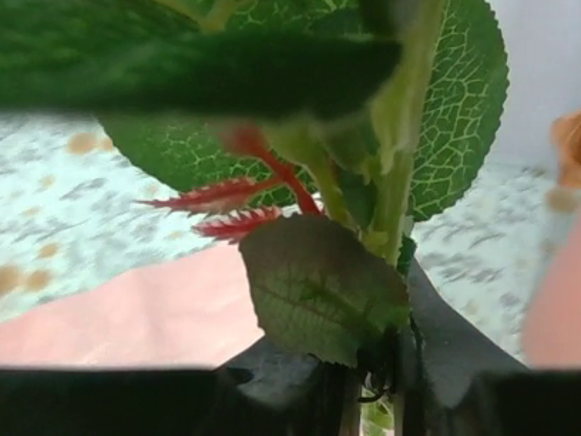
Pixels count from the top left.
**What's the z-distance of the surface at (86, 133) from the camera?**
33.6 inches.

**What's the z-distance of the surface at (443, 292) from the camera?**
25.3 inches.

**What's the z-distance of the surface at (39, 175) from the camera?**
32.4 inches.

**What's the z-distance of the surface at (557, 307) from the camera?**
19.1 inches.

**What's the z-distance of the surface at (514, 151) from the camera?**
27.6 inches.

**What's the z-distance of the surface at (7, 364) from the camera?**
26.2 inches.

